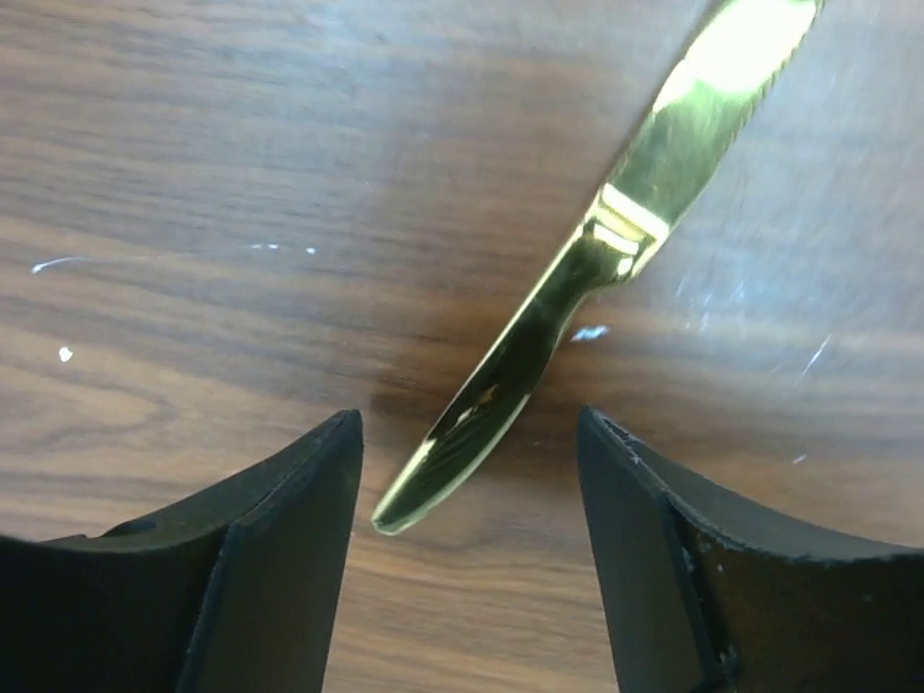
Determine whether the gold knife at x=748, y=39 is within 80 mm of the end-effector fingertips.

No

